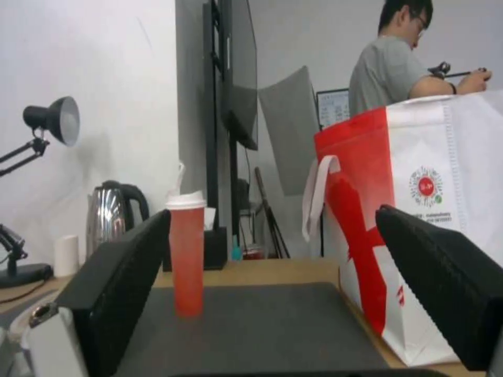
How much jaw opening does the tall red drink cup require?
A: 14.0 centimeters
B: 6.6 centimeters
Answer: B
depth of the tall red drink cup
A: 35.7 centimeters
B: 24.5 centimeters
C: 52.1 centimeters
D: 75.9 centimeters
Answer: C
